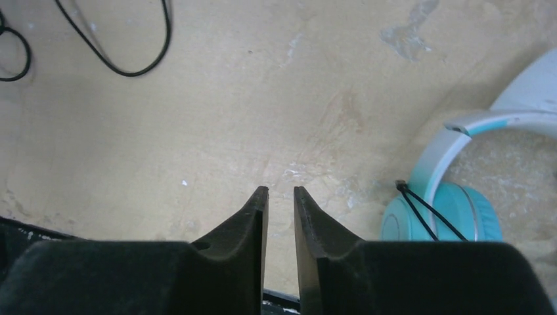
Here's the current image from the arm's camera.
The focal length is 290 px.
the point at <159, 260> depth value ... 3 centimeters
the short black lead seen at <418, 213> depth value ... 18 centimeters
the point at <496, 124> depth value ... 17 centimeters
